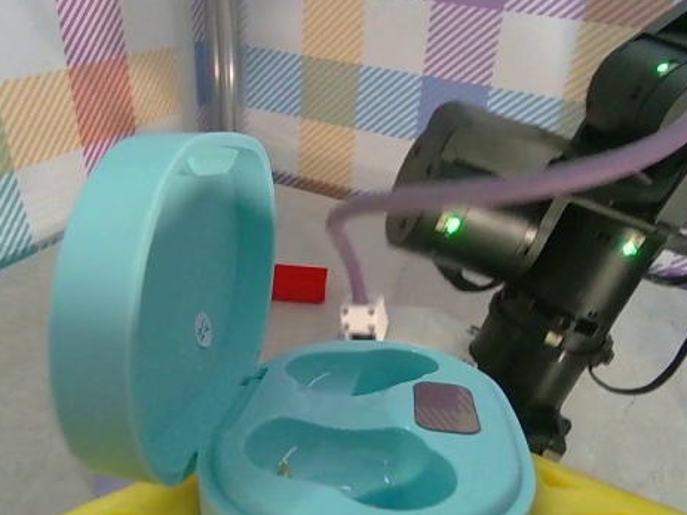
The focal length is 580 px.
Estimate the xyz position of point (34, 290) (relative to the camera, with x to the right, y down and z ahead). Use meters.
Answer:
(-0.291, 0.031, 0.557)

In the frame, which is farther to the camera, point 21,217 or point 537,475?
point 21,217

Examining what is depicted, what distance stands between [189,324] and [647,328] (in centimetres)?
58.3

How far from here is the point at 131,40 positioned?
705mm

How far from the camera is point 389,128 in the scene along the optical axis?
2.624 ft

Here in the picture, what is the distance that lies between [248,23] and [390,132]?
0.25 meters

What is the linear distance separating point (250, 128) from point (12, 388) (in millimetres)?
551

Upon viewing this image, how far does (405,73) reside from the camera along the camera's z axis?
0.76 m

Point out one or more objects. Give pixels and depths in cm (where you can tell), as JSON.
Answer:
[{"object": "red block", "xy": [296, 282], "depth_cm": 56.1}, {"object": "charging case", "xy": [365, 505]}]

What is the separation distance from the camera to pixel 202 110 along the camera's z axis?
861mm

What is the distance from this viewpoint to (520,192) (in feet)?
0.73

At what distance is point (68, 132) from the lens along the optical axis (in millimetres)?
654

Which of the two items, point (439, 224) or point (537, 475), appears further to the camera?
point (439, 224)

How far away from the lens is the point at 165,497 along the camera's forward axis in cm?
7.1

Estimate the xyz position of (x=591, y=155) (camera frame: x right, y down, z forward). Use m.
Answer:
(0.113, -0.047, 0.262)

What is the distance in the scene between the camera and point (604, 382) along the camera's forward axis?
1.593 ft

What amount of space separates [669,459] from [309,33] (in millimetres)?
654

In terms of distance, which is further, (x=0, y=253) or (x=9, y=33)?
(x=0, y=253)
